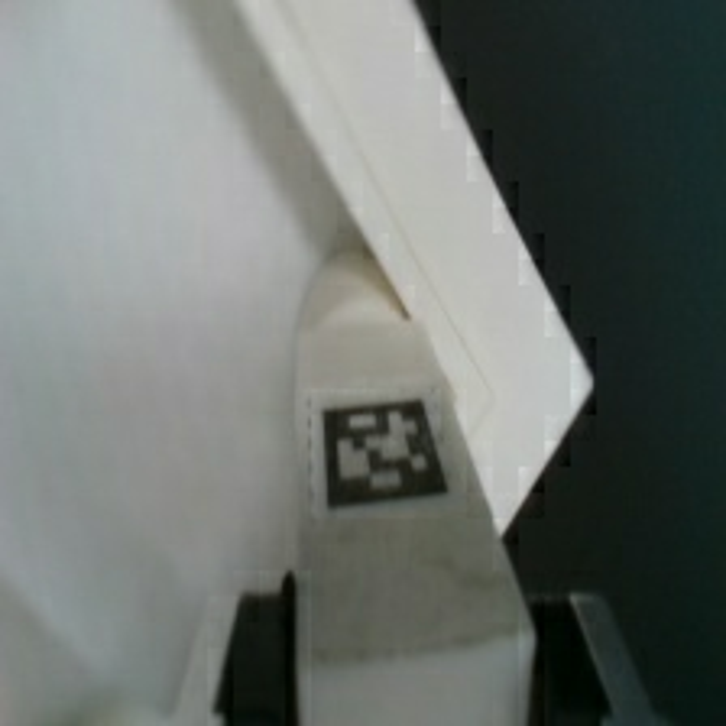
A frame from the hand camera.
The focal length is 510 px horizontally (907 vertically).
checking depth order, the spot at pixel (11, 371) or the spot at pixel (338, 429) nearer the camera? -> the spot at pixel (338, 429)
checking depth order, the spot at pixel (79, 458) or the spot at pixel (471, 280) nearer the camera? -> the spot at pixel (471, 280)
I'd like the distance from the camera to the spot at pixel (507, 491). Measure in millimetres. No need to be exact. -> approx. 146 millimeters
How far off is the spot at pixel (546, 157) from whoever took this picture? Measure in millimetres. No need to be exact. -> approx. 155 millimeters
The spot at pixel (251, 251) is how far from the camera? Measure in millimetres. No need to be exact. -> approx. 149 millimeters
